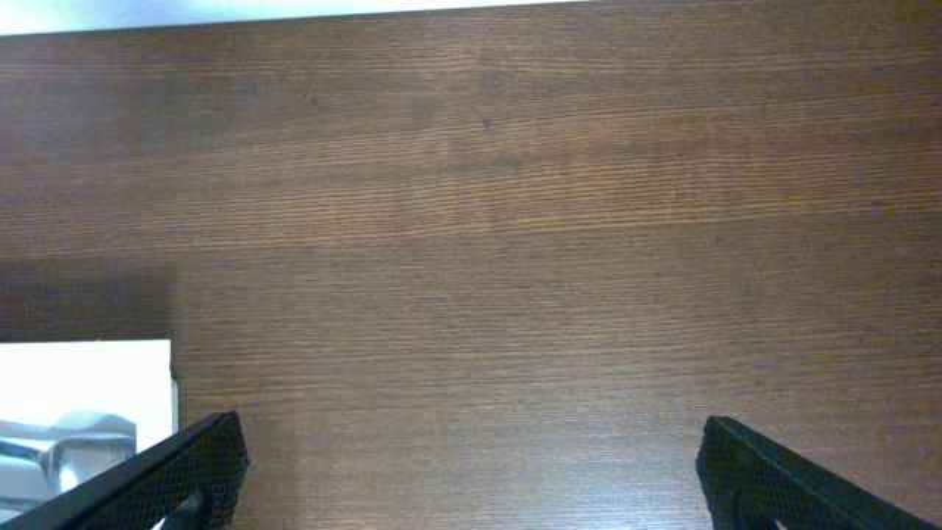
Operator: Is the spoon positioned less than 10 cm from the arm's fingertips?
Robot: No.
